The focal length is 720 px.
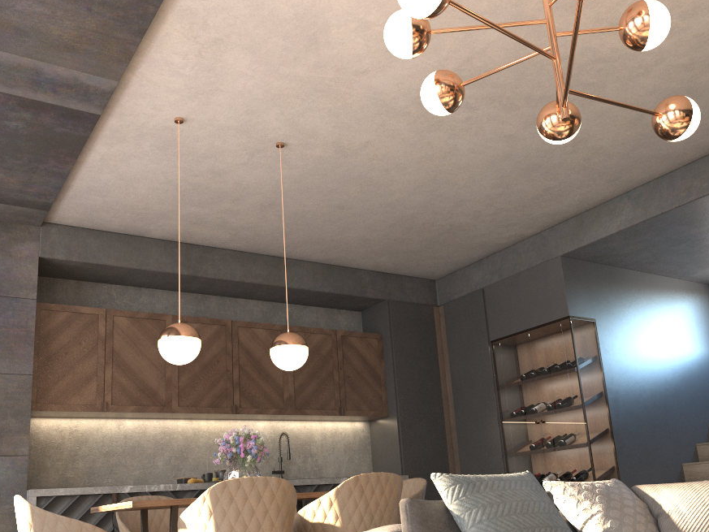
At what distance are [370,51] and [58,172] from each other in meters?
2.37

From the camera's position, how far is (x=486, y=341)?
23.4 feet

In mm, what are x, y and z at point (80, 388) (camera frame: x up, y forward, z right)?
(-978, 5651, -2184)

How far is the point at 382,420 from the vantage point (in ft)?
23.8

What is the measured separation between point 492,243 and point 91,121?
3958 mm

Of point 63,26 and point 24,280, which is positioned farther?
point 24,280

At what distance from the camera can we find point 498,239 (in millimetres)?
6869

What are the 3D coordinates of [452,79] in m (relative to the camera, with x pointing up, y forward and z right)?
(0.78, 3.09, 0.41)

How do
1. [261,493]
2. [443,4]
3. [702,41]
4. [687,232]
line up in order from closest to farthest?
[443,4] < [261,493] < [702,41] < [687,232]

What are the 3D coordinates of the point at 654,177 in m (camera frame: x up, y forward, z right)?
(0.70, 5.79, 2.39)

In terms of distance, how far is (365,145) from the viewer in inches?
196

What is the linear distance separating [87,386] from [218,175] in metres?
2.04

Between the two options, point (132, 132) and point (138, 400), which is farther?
point (138, 400)

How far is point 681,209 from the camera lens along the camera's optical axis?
18.6ft

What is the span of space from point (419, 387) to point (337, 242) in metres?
1.81

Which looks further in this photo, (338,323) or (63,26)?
(338,323)

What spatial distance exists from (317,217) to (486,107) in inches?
76.7

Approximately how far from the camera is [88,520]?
203 inches

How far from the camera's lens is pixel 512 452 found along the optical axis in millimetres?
6671

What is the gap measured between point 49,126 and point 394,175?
2.39 m

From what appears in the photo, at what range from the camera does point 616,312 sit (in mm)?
6719

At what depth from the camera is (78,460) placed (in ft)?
19.0

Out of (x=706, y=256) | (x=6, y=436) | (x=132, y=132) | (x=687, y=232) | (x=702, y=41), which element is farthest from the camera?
(x=706, y=256)
